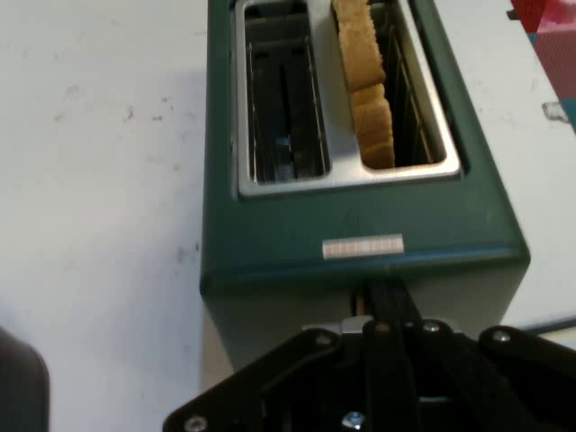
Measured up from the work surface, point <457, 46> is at 0.0 centimeters.
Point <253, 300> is 15.1 centimeters above the work surface.
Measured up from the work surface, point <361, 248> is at 16.3 centimeters.
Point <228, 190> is 16.4 centimeters above the work surface.
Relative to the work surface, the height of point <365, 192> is 16.4 centimeters.
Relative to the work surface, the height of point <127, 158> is 0.0 centimeters.
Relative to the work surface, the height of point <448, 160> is 16.4 centimeters.
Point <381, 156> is 15.1 centimeters above the work surface.
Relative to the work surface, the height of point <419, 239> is 16.3 centimeters.
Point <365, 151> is 15.6 centimeters above the work surface.
